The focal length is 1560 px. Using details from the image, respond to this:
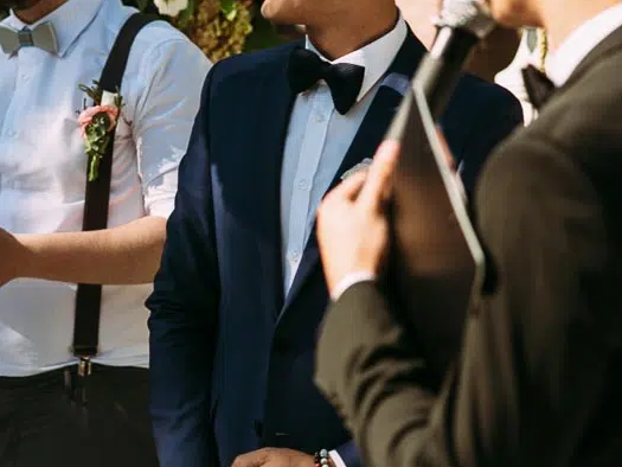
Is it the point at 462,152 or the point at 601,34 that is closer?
the point at 601,34

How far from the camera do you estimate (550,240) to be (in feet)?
4.51

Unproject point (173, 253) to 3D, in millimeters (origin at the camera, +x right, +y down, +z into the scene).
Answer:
(-234, 33, 2651)

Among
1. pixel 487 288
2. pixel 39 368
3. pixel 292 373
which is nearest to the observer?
pixel 487 288

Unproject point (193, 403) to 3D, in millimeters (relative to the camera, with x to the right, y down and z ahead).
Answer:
(-193, 280, 2566)

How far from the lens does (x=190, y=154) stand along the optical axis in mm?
2676

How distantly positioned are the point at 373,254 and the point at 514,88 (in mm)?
2157

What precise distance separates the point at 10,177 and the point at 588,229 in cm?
209

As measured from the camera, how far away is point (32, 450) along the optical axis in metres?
3.15

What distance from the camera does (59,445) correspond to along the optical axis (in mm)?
3152

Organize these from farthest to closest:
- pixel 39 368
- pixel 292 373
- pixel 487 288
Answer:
pixel 39 368 > pixel 292 373 > pixel 487 288

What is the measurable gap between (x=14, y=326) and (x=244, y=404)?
0.89 m

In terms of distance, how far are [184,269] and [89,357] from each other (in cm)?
67

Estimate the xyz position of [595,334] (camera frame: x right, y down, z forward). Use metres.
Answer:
(0.25, 0.09, 1.38)

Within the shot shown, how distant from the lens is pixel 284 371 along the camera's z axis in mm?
2418

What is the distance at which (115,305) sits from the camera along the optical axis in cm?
329

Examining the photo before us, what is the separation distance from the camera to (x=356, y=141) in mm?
2477

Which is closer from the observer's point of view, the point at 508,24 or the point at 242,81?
the point at 508,24

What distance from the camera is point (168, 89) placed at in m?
3.23

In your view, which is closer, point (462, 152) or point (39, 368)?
point (462, 152)

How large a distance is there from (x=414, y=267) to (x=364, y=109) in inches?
39.8

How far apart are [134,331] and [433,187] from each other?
1857 millimetres

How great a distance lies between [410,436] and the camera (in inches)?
59.4
